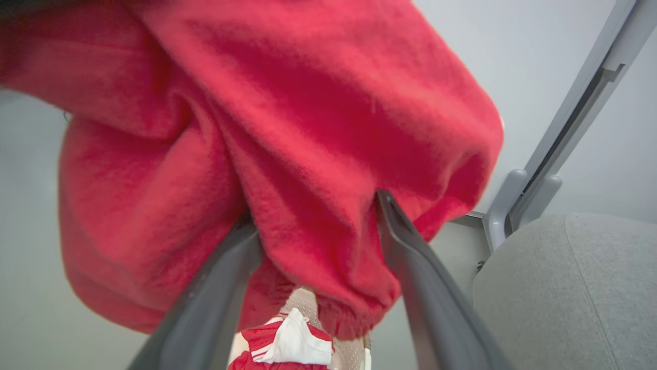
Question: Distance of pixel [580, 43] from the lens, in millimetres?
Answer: 426 millimetres.

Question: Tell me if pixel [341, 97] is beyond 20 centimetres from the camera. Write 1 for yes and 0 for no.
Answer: 0

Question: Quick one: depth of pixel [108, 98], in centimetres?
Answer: 6.6 centimetres.

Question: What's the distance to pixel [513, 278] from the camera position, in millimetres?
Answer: 358 millimetres.

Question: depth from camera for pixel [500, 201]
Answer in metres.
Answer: 0.666 metres.

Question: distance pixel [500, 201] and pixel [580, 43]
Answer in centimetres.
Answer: 38.8 centimetres.

